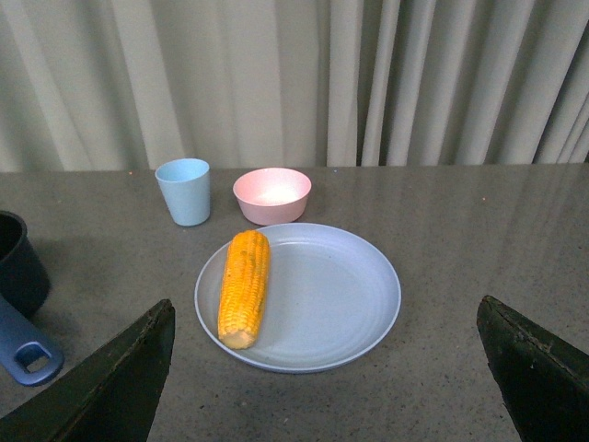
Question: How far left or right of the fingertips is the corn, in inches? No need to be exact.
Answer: left by 2

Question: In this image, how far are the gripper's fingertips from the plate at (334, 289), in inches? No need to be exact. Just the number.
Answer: 13

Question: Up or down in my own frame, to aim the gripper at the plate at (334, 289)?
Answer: down

